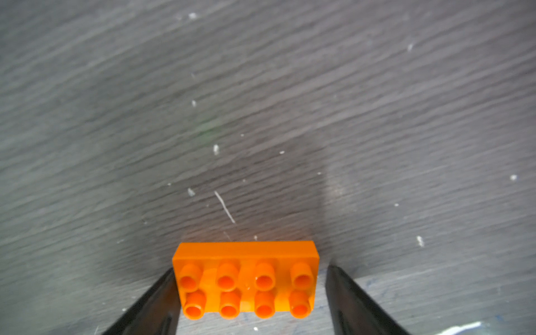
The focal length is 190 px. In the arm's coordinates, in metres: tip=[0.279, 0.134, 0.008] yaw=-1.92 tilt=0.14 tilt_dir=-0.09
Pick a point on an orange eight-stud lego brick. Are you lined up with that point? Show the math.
Orange eight-stud lego brick: at (246, 278)
Where the gripper would land: (262, 275)
Gap right in the image ~ -0.007 m
Gap up in the image ~ 0.010 m
Image right, in the arm's axes = (cos(yaw), sin(yaw)) = (cos(-1.92), sin(-1.92)) = (-0.342, -0.940)
Image up, in the arm's axes = (-sin(yaw), cos(yaw)) = (0.940, -0.342)
Move = gap right * image right + gap up * image up = -0.007 * (-0.342, -0.940) + 0.010 * (0.940, -0.342) = (0.012, 0.003) m
New position = tip + move = (0.279, 0.134) + (0.012, 0.003) = (0.291, 0.137) m
Distance to move = sqrt(0.012**2 + 0.003**2) = 0.012 m
Lined up (within 0.02 m)? 0.012 < 0.02, so yes
